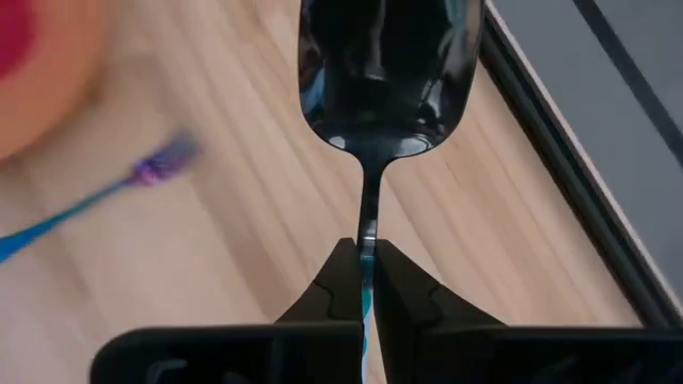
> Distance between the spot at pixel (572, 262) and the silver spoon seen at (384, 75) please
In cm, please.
It comes to 29.6 cm.
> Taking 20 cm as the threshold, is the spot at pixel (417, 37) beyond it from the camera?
No.
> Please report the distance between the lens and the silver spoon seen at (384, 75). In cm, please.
The depth is 9.1 cm.
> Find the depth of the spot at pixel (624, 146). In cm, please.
I'd estimate 120.1 cm.
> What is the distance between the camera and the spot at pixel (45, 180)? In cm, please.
The spot at pixel (45, 180) sits about 27.9 cm away.
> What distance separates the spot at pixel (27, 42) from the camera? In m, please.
Depth: 0.280 m.
